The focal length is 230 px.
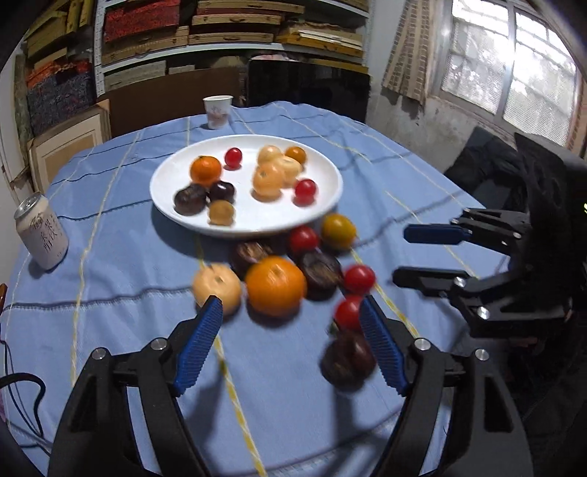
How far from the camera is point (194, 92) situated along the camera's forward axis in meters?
1.028

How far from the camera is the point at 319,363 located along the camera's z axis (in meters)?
0.153

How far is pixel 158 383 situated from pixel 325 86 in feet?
5.573

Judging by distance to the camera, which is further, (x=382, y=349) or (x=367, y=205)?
(x=367, y=205)

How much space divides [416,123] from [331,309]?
168.5 centimetres

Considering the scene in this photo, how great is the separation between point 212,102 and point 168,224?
0.375m

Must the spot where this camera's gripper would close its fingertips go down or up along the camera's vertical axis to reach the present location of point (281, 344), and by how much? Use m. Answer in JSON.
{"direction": "down", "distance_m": 0.045}

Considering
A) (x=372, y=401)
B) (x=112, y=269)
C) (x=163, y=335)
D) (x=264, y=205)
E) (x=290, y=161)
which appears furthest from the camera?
(x=290, y=161)

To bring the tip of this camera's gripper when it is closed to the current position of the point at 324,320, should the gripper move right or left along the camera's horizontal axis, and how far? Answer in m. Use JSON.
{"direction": "right", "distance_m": 0.029}

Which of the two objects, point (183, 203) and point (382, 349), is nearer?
point (382, 349)

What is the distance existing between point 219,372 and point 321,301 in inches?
4.15

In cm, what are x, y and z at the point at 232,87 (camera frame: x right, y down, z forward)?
(-35.7, -94.3, 111.4)

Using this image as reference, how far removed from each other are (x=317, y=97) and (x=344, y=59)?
0.463 m

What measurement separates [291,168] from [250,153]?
113 millimetres

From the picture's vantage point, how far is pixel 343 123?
58.5 cm

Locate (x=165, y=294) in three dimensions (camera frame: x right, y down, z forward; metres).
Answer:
(-0.113, 0.047, 0.179)

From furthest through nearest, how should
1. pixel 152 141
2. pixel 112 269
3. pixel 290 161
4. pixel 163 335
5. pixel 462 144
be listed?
pixel 462 144 > pixel 152 141 > pixel 290 161 > pixel 112 269 > pixel 163 335

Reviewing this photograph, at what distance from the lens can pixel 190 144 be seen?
430 mm

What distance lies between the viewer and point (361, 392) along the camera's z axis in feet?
0.445

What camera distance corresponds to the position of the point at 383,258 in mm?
236

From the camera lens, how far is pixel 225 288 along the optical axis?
0.536ft

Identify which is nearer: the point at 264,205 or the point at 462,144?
the point at 264,205

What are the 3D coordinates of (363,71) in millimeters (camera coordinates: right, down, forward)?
(579, -1351, 1346)

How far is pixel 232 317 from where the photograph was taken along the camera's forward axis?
17.5cm

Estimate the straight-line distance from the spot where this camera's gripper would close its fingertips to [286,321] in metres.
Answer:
0.056

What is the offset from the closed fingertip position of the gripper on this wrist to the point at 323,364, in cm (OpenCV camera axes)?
(2.5, 5.8, 2.2)

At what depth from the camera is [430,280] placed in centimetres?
12.6
